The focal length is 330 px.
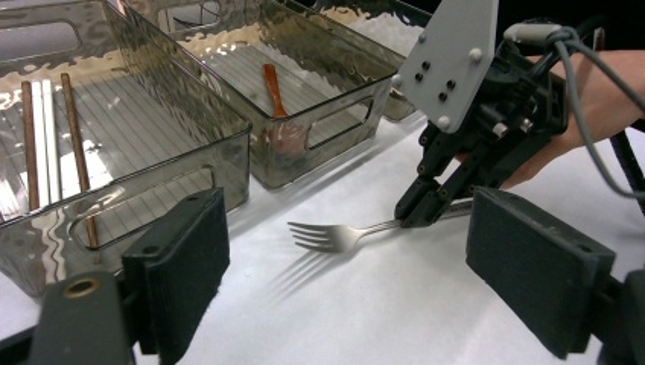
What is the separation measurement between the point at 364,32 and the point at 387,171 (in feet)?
1.023

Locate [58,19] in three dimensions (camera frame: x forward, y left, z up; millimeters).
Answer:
(319, 256, 160)

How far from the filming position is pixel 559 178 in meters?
0.364

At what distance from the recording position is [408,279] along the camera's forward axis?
0.815 ft

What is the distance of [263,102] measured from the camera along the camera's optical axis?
37.4 centimetres

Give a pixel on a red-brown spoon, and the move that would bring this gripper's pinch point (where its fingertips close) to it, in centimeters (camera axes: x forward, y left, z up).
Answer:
(274, 90), offset (26.4, 6.4, 11.3)

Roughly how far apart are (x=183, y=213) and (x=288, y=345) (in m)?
0.155

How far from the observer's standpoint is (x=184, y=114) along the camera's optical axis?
0.309 meters

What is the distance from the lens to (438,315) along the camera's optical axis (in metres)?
0.232

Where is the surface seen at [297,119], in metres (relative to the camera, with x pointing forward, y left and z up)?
(0.245, 0.018, 0.047)

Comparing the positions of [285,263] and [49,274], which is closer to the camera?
[49,274]

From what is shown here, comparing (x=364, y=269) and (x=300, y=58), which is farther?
(x=300, y=58)

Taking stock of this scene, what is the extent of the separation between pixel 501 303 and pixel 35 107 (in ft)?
1.451

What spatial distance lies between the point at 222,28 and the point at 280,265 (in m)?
0.347

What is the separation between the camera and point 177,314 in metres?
0.068

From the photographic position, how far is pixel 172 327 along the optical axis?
67mm

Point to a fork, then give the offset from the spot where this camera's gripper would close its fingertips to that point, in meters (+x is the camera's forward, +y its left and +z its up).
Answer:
(339, 233), offset (0.152, -0.005, -0.033)

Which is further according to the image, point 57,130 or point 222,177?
point 57,130

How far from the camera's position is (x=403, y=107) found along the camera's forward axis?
1.245 feet
